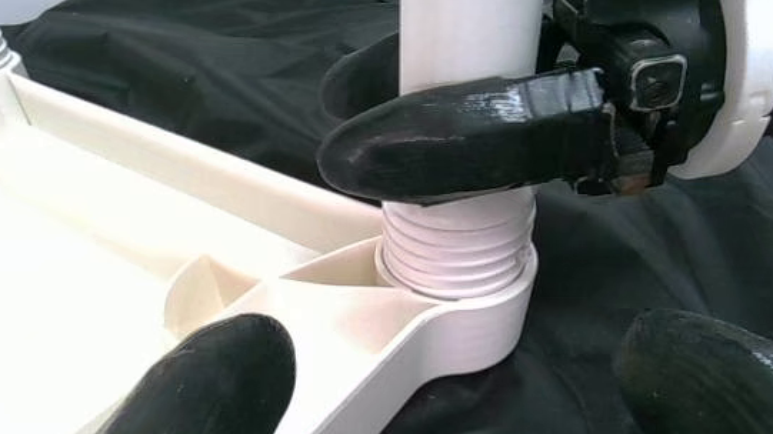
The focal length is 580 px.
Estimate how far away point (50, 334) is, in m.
0.230
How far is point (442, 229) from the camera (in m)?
0.183
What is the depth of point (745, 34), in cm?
13.0
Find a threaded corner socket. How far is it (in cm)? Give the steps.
Pixel: (455, 259)
Edge pixels: (375, 255), (530, 240)
Size in pixels = sqrt((530 - 375)**2 + (255 - 240)**2) = 156 px
True size ~ 5.5 cm
Distance = focal length * true size / size in pixels = 580 * 5.5 / 156 = 20.4 cm
